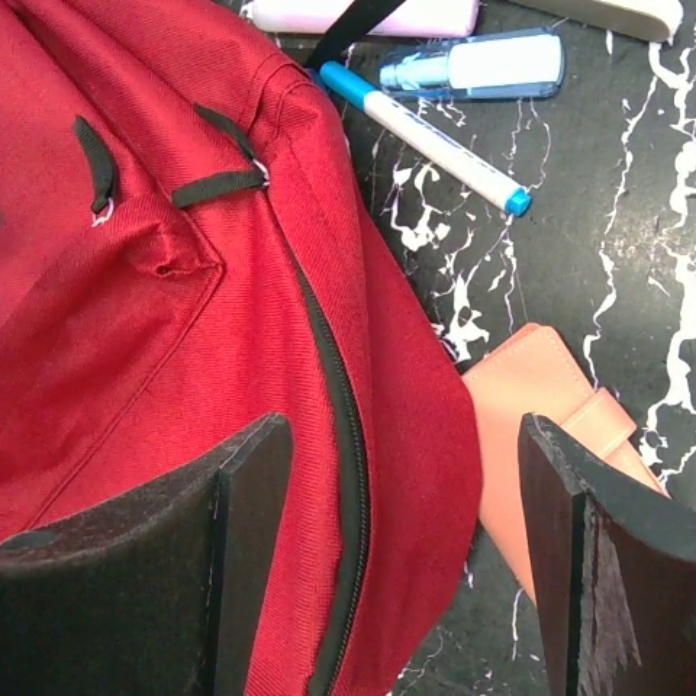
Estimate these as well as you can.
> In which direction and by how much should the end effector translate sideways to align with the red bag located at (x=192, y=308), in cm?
Left 9.8 centimetres
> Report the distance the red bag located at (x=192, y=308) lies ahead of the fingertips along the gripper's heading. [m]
0.113 metres
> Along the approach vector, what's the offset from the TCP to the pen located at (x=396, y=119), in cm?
19.1 centimetres
